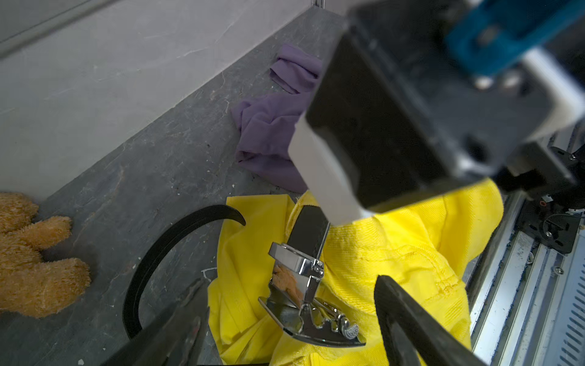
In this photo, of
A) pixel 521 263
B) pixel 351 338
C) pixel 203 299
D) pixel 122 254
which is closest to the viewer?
pixel 203 299

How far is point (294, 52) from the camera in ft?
1.75

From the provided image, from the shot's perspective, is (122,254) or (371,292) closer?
(371,292)

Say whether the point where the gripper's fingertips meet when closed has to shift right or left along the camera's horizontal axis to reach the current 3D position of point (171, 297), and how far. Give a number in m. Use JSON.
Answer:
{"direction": "left", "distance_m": 0.200}

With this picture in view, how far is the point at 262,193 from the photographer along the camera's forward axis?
16.11 inches

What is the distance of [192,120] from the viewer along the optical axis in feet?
1.68

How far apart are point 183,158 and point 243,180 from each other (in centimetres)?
15.4

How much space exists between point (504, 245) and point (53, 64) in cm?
82.7

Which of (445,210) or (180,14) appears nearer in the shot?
(445,210)

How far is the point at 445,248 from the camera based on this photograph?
20.7 cm

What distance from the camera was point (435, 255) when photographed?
0.17 meters

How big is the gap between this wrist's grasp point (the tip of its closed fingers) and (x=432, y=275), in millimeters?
137

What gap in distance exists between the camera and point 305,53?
0.53 meters

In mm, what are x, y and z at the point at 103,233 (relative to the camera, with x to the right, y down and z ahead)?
(-367, 107, 397)

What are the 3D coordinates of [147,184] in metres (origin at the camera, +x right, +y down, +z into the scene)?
(-0.311, 0.020, 0.439)

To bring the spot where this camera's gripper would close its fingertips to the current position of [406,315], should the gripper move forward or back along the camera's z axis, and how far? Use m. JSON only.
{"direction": "back", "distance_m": 0.026}

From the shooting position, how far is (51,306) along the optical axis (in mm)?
296

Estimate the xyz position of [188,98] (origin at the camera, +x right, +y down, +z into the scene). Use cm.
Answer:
(-27.8, -19.0, 55.0)

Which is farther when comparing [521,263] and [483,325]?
[521,263]

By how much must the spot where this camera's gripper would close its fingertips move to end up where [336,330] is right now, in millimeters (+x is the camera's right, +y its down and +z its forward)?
(26, 35, 25)

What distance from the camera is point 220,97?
1.784 feet

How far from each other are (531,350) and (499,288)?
7.0 cm

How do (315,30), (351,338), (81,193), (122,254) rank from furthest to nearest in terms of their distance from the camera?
1. (315,30)
2. (81,193)
3. (122,254)
4. (351,338)

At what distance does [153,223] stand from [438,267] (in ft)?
1.49

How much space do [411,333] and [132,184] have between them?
1.761 ft

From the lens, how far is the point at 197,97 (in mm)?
549

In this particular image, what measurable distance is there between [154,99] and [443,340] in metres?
0.64
